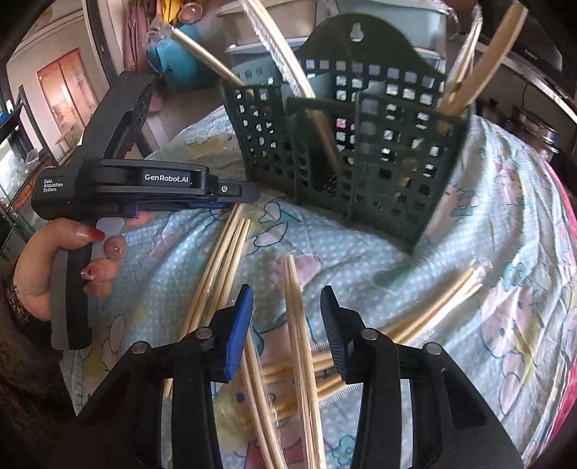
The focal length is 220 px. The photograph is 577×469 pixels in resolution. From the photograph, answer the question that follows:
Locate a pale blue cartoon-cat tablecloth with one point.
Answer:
[487, 216]

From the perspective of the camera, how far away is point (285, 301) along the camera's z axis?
0.14m

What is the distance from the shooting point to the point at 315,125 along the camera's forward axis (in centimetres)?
13.4

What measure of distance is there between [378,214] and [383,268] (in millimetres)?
40

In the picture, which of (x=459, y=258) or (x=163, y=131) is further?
(x=163, y=131)

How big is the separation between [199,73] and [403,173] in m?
1.07

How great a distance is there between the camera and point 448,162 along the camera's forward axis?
91mm

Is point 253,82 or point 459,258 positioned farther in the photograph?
point 253,82

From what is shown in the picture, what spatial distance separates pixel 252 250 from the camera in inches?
6.71

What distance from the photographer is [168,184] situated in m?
0.11

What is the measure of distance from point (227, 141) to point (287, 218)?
6.84 inches

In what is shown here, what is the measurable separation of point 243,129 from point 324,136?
0.243ft

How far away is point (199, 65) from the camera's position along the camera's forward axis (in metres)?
0.72

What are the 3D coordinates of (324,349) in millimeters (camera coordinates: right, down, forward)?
(23, 67, 119)

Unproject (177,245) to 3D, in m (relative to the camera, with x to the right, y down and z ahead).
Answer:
(-0.097, 0.007, 0.182)

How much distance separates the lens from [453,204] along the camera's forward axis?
0.17m

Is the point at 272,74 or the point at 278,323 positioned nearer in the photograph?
the point at 278,323

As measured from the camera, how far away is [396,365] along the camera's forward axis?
5.8cm
